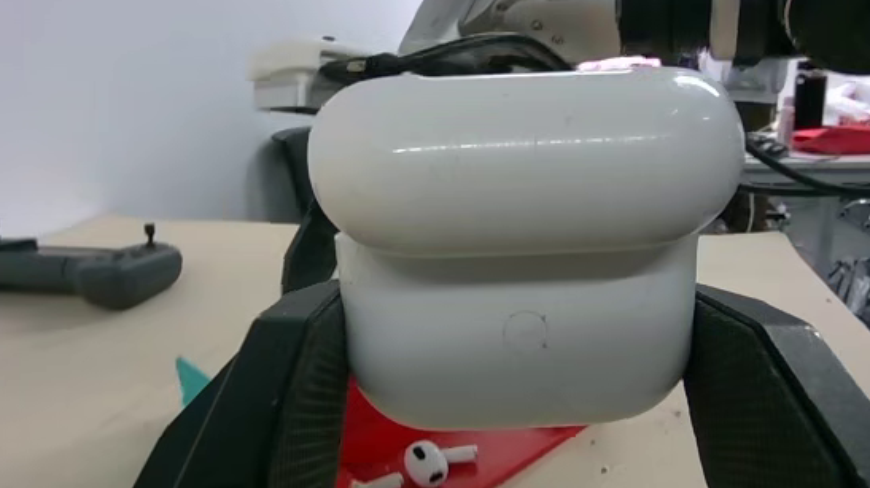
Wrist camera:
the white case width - 0.05 metres.
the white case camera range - 0.08 metres.
